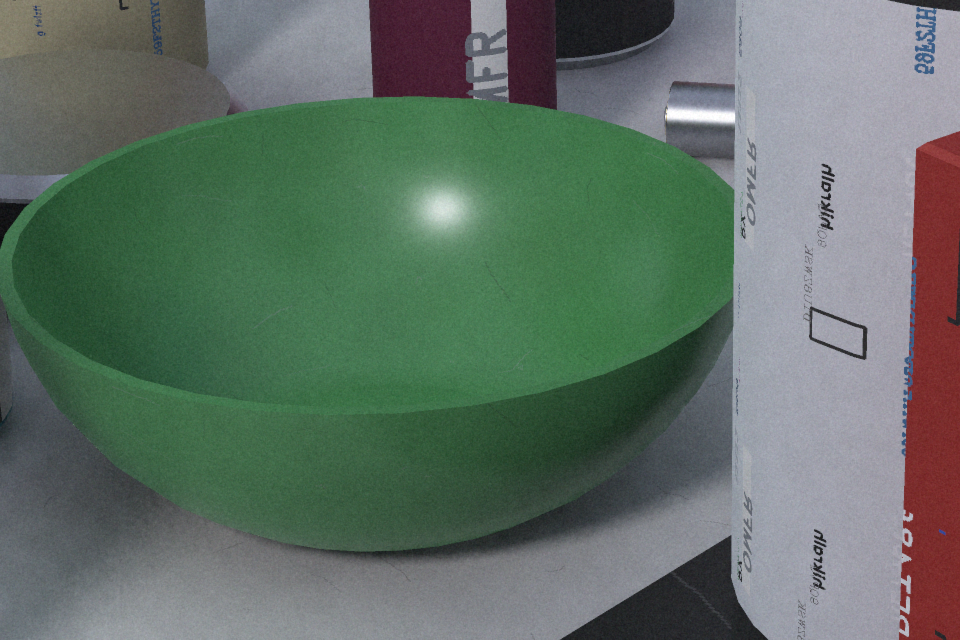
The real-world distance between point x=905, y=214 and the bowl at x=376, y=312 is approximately 24.8 cm.
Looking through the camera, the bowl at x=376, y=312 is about 69.8 cm away.
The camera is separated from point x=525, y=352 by 68.5 cm.
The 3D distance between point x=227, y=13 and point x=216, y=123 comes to 21.3 cm.
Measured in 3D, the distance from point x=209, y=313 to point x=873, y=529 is 23.2 cm.
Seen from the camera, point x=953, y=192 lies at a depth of 34.2 cm.
